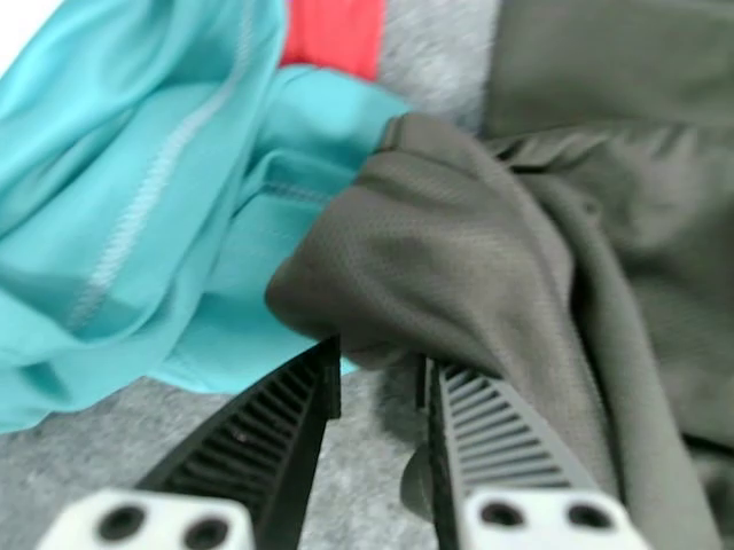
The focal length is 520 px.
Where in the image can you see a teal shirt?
(138, 172)

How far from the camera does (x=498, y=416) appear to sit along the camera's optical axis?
9.6cm

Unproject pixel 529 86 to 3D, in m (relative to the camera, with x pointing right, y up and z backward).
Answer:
(0.054, 0.058, -0.165)

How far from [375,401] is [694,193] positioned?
107mm

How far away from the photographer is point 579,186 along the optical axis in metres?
0.147

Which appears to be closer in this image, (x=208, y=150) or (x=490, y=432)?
(x=490, y=432)

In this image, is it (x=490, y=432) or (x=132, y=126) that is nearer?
(x=490, y=432)

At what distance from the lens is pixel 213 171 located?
0.124 m

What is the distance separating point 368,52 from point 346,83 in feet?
0.066

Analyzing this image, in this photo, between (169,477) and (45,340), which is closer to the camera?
(169,477)

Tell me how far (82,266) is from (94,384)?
0.030 metres

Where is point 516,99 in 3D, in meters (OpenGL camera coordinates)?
(0.050, 0.054, -0.166)

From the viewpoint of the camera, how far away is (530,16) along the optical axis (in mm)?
167

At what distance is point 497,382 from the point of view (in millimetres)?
106

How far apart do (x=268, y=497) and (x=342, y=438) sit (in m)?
0.071

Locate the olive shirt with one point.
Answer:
(459, 265)

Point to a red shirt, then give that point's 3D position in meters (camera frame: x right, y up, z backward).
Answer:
(334, 28), at (-0.007, 0.071, -0.153)

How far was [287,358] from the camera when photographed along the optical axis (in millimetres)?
135

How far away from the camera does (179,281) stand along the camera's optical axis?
0.122 metres

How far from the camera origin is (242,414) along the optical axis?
9.9 cm
